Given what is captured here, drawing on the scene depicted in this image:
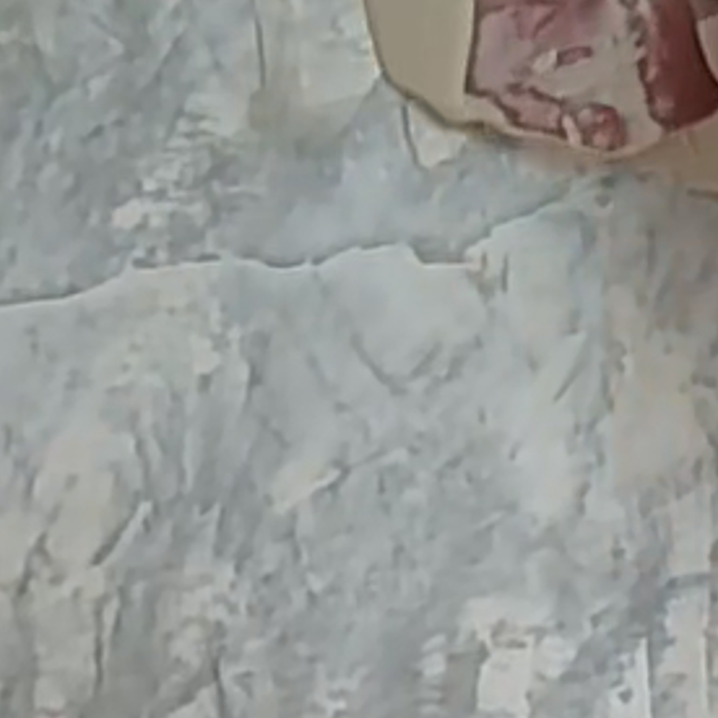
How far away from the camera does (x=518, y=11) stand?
307mm

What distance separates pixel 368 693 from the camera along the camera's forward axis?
1.062ft

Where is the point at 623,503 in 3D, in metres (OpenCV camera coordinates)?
(0.057, 0.031, 0.332)

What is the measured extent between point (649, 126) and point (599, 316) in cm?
4.5

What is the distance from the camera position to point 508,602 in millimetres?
328

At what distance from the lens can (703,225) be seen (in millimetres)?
334

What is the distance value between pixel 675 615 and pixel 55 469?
135 millimetres

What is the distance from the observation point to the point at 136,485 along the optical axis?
312mm

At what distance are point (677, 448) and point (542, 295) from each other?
46 millimetres

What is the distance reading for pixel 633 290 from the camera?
330 millimetres

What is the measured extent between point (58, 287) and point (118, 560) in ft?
0.179

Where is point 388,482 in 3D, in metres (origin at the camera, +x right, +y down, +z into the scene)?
(0.007, 0.025, 0.321)

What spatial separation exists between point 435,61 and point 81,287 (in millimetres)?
84

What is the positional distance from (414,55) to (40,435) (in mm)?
106

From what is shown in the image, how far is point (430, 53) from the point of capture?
0.314 meters

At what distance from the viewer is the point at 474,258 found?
1.059 feet

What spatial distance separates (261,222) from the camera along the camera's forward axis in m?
0.314

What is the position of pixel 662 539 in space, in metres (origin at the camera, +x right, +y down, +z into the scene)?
(0.066, 0.040, 0.334)
